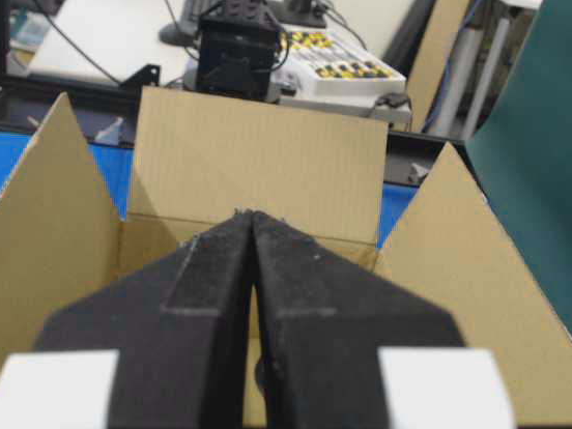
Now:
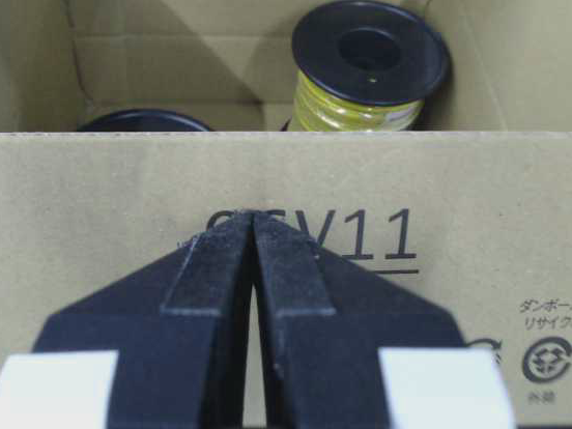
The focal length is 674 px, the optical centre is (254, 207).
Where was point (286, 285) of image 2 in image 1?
on the gripper
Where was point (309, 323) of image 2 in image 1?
on the gripper
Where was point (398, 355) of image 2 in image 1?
on the gripper
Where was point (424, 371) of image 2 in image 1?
on the gripper
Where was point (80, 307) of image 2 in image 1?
on the gripper
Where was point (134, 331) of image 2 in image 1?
on the gripper
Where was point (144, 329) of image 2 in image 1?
on the gripper
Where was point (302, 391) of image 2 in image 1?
on the gripper
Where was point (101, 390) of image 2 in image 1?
on the gripper
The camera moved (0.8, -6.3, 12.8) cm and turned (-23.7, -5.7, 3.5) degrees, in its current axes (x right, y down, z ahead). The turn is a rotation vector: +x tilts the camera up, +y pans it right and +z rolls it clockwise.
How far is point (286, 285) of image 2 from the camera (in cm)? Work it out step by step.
In image 1: it moves with the camera, so can't triangulate
Depth ~ 11.1 cm
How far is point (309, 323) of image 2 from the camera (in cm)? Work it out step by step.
In image 1: it moves with the camera, so can't triangulate
Depth ~ 9.6 cm
